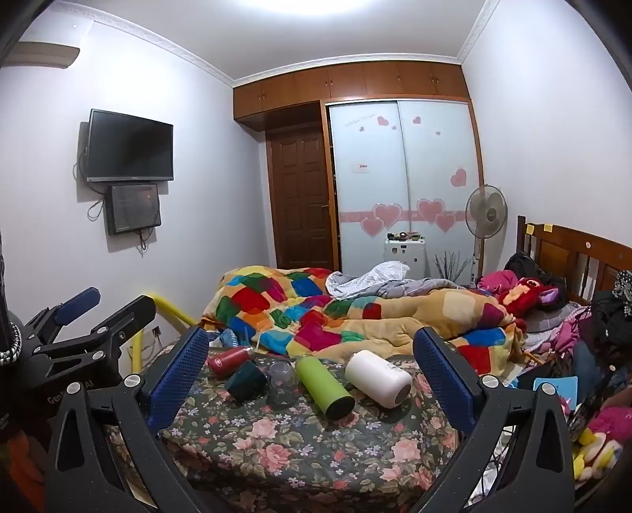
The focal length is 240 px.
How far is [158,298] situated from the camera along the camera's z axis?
1395 mm

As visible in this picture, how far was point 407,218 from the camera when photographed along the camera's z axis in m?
2.170

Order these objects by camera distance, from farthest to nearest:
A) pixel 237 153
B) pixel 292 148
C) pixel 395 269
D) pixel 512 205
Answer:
pixel 292 148 → pixel 237 153 → pixel 512 205 → pixel 395 269

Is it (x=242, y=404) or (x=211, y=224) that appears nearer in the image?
(x=242, y=404)

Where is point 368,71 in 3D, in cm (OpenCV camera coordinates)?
(60.9, -191.4, 186.1)

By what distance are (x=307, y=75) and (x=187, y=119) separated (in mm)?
1331

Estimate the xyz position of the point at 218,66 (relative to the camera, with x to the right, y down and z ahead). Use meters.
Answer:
(-0.922, -1.991, 1.780)

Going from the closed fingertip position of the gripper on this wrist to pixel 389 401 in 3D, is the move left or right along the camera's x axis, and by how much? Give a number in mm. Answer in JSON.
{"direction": "right", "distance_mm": 152}

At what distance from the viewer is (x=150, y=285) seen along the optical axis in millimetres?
1389

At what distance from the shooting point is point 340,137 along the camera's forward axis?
217.0 cm

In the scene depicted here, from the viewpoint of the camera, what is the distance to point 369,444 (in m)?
0.335

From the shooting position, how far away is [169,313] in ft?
5.037

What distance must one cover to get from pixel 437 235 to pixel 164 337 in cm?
247.8

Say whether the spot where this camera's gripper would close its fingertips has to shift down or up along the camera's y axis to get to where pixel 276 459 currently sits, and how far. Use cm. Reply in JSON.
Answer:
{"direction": "down", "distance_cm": 31.3}

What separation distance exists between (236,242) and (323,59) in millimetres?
2205

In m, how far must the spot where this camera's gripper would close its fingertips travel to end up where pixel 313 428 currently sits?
0.388

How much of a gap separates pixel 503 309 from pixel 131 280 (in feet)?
6.302

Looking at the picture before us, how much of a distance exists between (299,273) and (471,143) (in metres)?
2.083

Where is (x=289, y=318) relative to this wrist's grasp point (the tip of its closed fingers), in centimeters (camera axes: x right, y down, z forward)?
(-8.4, 21.8, 93.3)

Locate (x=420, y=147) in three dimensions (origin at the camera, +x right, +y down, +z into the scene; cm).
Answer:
(106.1, -108.2, 196.8)

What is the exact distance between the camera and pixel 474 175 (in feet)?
6.116

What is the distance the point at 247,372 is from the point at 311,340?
1.213 ft

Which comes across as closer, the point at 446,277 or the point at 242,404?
the point at 242,404

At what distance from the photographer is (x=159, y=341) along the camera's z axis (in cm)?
140.9

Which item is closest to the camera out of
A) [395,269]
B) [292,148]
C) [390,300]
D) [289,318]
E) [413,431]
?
[413,431]

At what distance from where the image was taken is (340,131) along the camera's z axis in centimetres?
215.3

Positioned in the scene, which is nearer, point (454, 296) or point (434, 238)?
point (454, 296)
